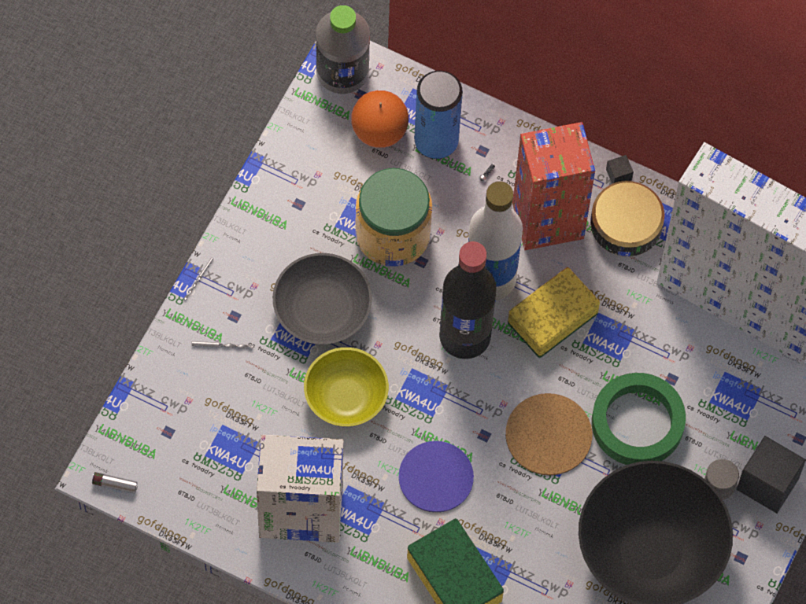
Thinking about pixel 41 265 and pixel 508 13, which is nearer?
pixel 508 13

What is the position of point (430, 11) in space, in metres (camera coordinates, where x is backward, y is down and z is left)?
(-4.445, -0.375, -0.036)

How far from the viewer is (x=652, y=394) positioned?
395.4cm

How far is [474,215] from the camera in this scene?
3.887m

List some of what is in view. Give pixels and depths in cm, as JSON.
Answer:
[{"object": "can", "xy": [438, 114], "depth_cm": 396.1}, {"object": "block", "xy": [619, 169], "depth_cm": 404.7}]

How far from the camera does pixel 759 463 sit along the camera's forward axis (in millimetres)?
3859

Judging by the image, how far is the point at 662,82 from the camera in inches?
169.78

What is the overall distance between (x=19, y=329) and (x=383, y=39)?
697mm

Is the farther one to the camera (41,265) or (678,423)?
(41,265)

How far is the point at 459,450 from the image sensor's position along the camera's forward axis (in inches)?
154.52

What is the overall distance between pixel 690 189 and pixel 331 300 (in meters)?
0.477

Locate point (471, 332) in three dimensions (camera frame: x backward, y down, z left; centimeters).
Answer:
(-390.1, 3.4, -7.8)

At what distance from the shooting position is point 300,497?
3751mm

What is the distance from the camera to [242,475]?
391.2 cm

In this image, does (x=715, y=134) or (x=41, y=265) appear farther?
(x=41, y=265)

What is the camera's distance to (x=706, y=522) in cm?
387.5

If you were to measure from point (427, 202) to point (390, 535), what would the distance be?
1.264 feet

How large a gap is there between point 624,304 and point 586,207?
0.435ft
